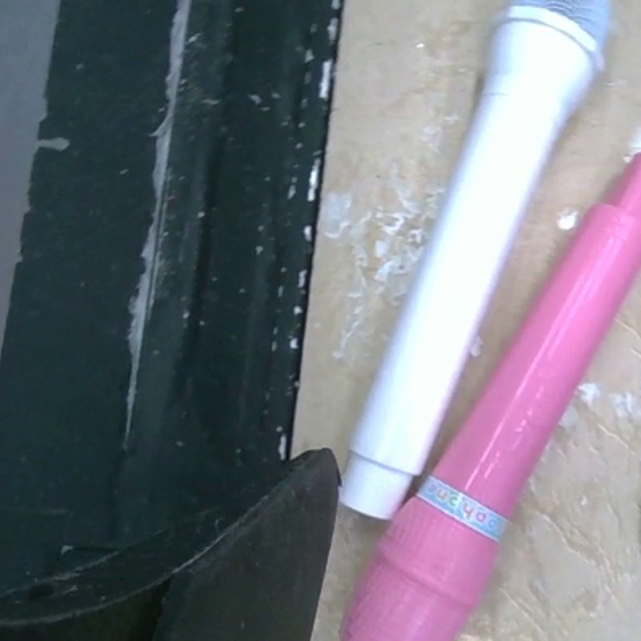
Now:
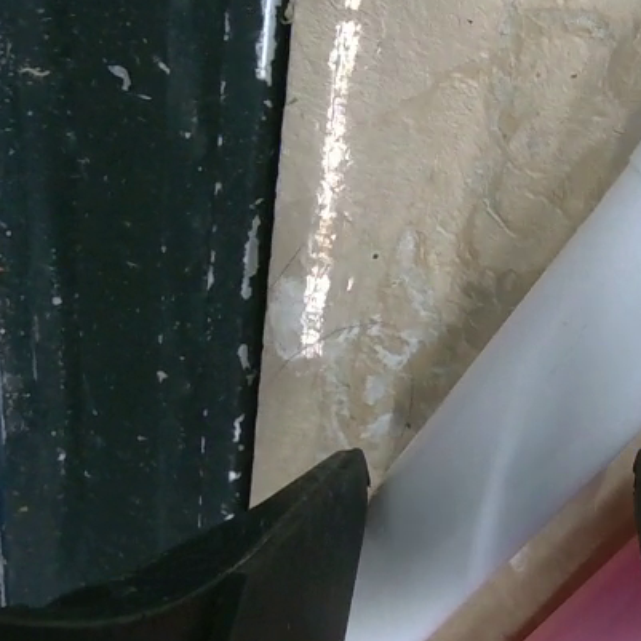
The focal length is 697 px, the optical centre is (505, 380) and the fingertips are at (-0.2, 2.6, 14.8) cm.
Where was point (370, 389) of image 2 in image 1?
[378, 248]
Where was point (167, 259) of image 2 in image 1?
[269, 184]
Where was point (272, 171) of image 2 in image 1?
[324, 139]
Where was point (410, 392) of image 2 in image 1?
[401, 247]
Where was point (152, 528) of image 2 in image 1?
[242, 358]
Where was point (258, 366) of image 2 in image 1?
[314, 243]
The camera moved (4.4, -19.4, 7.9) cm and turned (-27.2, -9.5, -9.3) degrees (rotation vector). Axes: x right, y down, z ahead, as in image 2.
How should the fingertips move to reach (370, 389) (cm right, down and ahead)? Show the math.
In image 1: (378, 248)
Lens distortion: small
Corrected for the turn = (378, 248) rotated by (27.2, 9.5, 9.3) degrees = (540, -172)
Disparity in y = -172 - 389 = -561 px
Pixels from centre = -172 - 380 = -552 px
Depth = (focal length · move down - pixels from centre · move ahead) / disparity = (697 · (-19.4) - (-552) · 7.9) / (-561) = (-13521.8 - (-4360.8)) / (-561) = -9161 / (-561) = 16.3 cm
Right of the camera = (x - centre x) · depth / focal length = (370 - 505) · 16.3 / 697 = -3.2 cm
Down from the camera = (y - centre y) · depth / focal length = (389 - 380) · 16.3 / 697 = 0.2 cm
Offset = (right, down, depth) - fingertips = (-3.2, 0.2, 16.3) - (-0.2, 2.6, 14.8) = (-3.0, -2.4, 1.5) cm
Between the fingers? no
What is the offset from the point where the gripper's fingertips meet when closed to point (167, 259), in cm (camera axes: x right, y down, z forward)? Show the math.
In image 1: (269, 184)
Lens distortion: small
Corrected for the turn = (269, 184) rotated by (27.2, 9.5, 9.3) degrees = (415, -287)
Disparity in y = -287 - 259 = -546 px
Pixels from centre = -287 - 380 = -667 px
Depth = (focal length · move down - pixels from centre · move ahead) / disparity = (697 · (-19.4) - (-667) · 7.9) / (-546) = (-13521.8 - (-5269.3)) / (-546) = -8252.5 / (-546) = 15.1 cm
Right of the camera = (x - centre x) · depth / focal length = (167 - 505) · 15.1 / 697 = -7.3 cm
Down from the camera = (y - centre y) · depth / focal length = (259 - 380) · 15.1 / 697 = -2.6 cm
Offset = (right, down, depth) - fingertips = (-7.3, -2.6, 15.1) - (-0.2, 2.6, 14.8) = (-7.1, -5.2, 0.3) cm
Between the fingers? no
